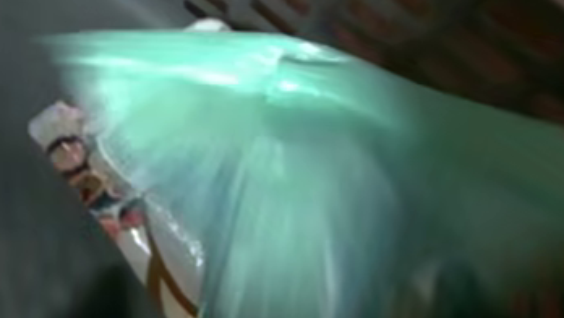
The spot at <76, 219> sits 29 centimeters from the camera.
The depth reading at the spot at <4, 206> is 28 centimeters.
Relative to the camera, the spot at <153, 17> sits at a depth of 30 centimeters.
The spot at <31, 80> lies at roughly 29 centimeters from the camera.
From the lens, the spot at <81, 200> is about 28 centimeters away.
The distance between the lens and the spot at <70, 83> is 29 centimeters.
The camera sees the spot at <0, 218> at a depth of 28 centimeters.
